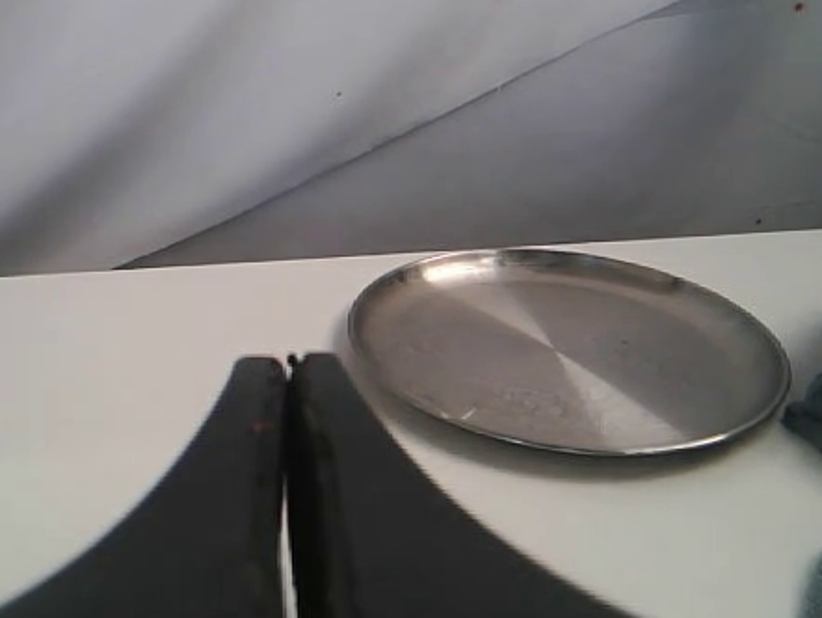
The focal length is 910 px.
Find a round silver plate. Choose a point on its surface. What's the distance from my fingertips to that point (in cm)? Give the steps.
Where the fingertips would meet: pixel (291, 457), depth ≈ 12.0 cm
Round silver plate: pixel (562, 350), depth ≈ 44.4 cm
Forward = object depth - fingertip depth = 44.4 - 12.0 = 32.4 cm
Right of the fingertips ≈ 13.5 cm
Down from the fingertips ≈ 3.4 cm
Distance = sqrt(forward^2 + right^2 + down^2) = sqrt(32.4^2 + 13.5^2 + 3.4^2) = 35.3 cm
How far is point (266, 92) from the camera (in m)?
0.705
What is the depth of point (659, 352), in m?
0.436
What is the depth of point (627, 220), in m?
0.803
